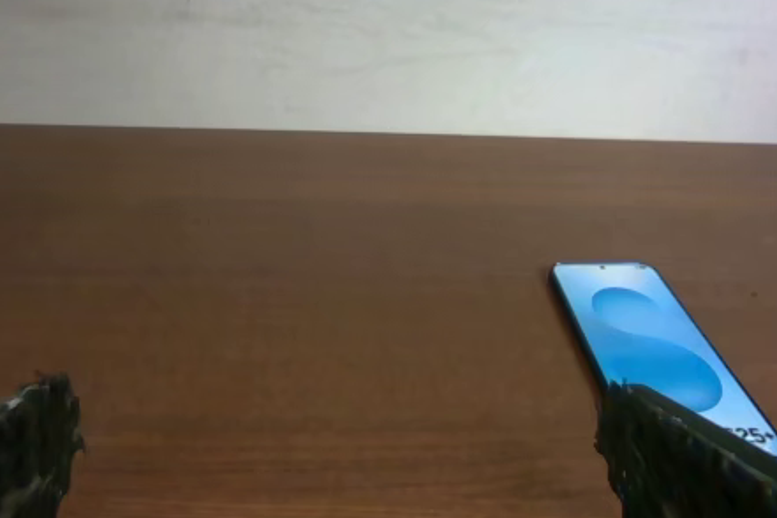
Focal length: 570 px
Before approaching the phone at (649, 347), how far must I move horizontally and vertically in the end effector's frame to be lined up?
Right by 0.178 m and down by 0.151 m
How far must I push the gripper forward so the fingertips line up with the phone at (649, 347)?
0.196 m
